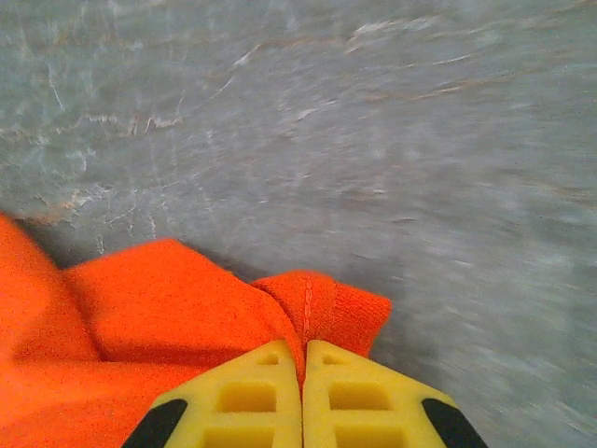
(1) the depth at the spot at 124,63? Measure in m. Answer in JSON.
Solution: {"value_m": 0.166}
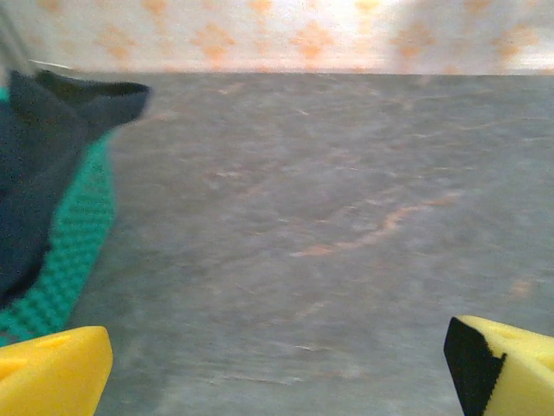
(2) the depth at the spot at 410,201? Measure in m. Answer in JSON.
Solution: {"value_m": 0.333}
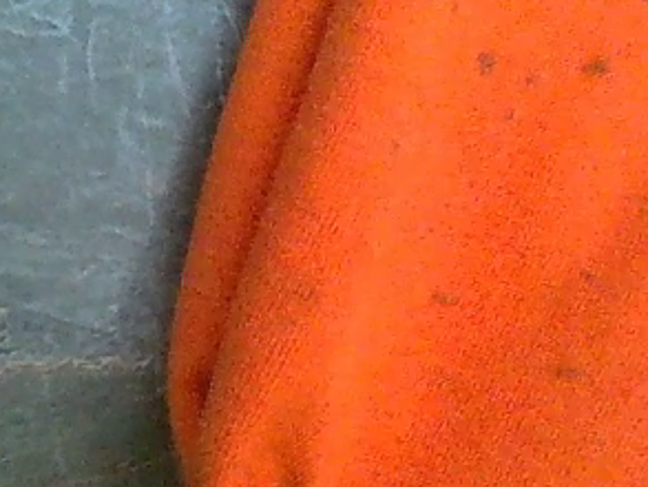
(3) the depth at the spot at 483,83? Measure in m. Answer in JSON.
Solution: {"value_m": 0.105}
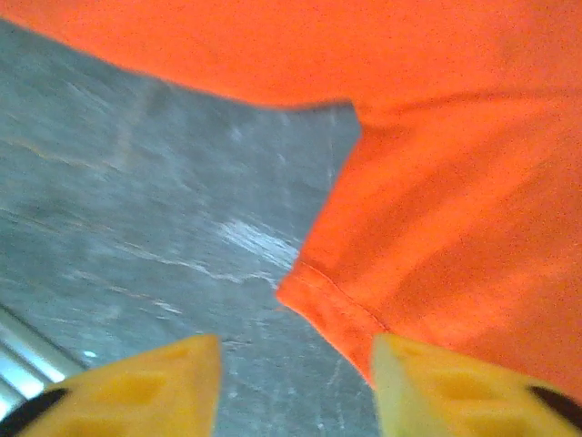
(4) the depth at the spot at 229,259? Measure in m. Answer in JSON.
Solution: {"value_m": 0.153}
